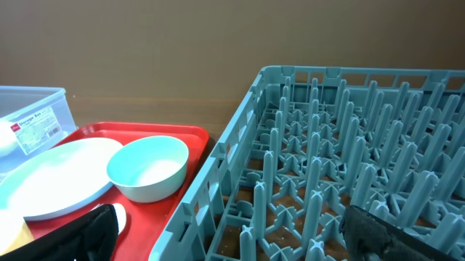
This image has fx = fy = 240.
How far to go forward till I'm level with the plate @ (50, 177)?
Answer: Around 25.1 cm forward.
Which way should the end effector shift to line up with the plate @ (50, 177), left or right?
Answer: Going by the photo, left.
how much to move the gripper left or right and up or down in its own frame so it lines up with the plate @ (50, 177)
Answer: Go 30.5 cm left and 16.7 cm down.
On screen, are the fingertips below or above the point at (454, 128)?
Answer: The fingertips appear below the point at (454, 128) in the picture.
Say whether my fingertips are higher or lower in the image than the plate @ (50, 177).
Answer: In the image, the fingertips appear lower than the plate @ (50, 177).
